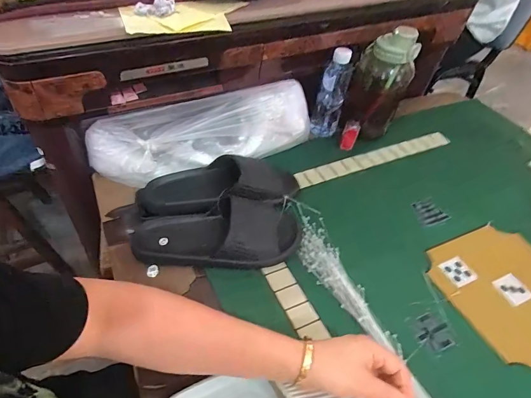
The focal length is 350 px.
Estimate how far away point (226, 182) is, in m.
0.58
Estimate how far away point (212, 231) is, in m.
0.51
